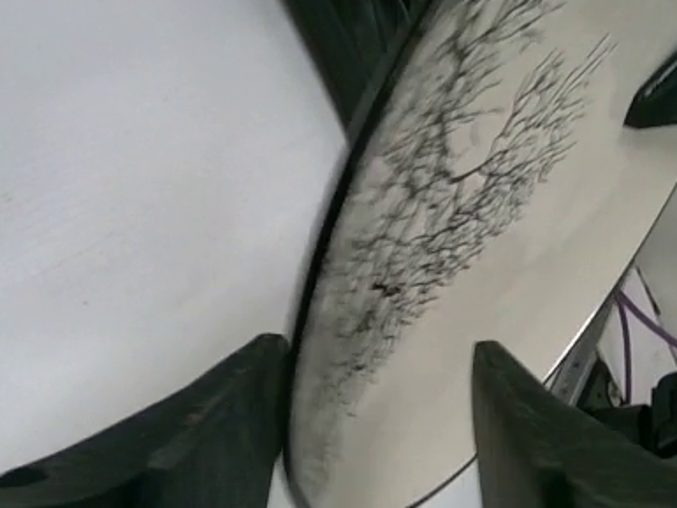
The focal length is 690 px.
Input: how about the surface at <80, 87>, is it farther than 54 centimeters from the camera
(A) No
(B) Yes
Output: (A)
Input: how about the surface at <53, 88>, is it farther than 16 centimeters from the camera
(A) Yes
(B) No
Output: (A)
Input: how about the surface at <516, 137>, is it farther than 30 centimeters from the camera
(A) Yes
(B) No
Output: (B)
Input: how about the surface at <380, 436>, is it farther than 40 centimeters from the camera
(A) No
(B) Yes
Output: (A)
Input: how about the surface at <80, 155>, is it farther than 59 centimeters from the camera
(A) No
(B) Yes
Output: (A)
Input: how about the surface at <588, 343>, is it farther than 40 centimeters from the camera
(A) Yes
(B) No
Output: (A)
